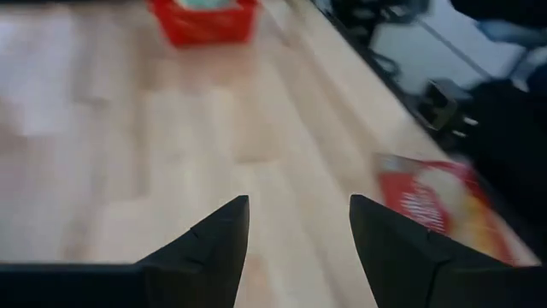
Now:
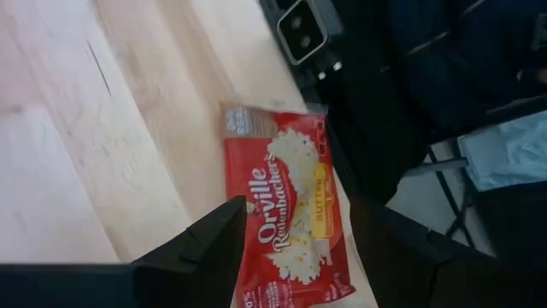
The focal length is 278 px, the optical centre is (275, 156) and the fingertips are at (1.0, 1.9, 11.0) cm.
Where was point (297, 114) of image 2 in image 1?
[441, 162]
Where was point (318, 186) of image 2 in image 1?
[472, 213]
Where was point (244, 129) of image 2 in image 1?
[394, 168]
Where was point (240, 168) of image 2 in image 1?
[393, 191]
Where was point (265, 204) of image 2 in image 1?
[420, 218]
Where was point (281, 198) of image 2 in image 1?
[434, 216]
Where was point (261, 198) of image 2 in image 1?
[416, 213]
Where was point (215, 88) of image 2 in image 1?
[368, 144]
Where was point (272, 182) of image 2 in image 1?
[423, 203]
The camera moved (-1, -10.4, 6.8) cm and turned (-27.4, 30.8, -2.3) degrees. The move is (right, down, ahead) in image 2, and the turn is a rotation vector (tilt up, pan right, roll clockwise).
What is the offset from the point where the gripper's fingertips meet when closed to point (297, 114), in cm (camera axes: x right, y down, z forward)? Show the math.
Match in image 1: (441, 162)
Lens distortion: small
Corrected for the turn = (441, 162) rotated by (27.4, -30.8, 2.3) degrees = (282, 30)
Shift in y = 30 - 114 = -84 px
Pixels from centre = 30 - 156 = -126 px
Depth = (focal length · move down - pixels from centre · move ahead) / shift = (278 · (-10.4) - (-126) · 6.8) / (-84) = (-2891.2 - (-856.8)) / (-84) = -2034.4 / (-84) = 24.2 cm
Right of the camera = (x - centre x) · depth / focal length = (297 - 275) · 24.2 / 278 = 1.9 cm
Down from the camera = (y - centre y) · depth / focal length = (114 - 156) · 24.2 / 278 = -3.7 cm
From the fingertips = (right, down, depth) - fingertips = (1.9, -3.7, 24.2) - (1.0, 1.9, 11.0) = (0.9, -5.6, 13.2) cm
If I closed now, would that point be between the fingertips? no
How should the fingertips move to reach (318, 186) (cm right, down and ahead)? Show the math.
Match in image 1: (472, 213)
Lens distortion: small
Corrected for the turn = (472, 213) rotated by (27.4, -30.8, 2.3) degrees = (297, 80)
Shift in y = 80 - 186 = -106 px
Pixels from centre = 80 - 156 = -76 px
Depth = (focal length · move down - pixels from centre · move ahead) / shift = (278 · (-10.4) - (-76) · 6.8) / (-106) = (-2891.2 - (-516.8)) / (-106) = -2374.4 / (-106) = 22.4 cm
Right of the camera = (x - centre x) · depth / focal length = (318 - 275) · 22.4 / 278 = 3.5 cm
Down from the camera = (y - centre y) · depth / focal length = (186 - 156) · 22.4 / 278 = 2.4 cm
From the fingertips = (right, down, depth) - fingertips = (3.5, 2.4, 22.4) - (1.0, 1.9, 11.0) = (2.5, 0.5, 11.4) cm
If I closed now, would that point be between the fingertips? no
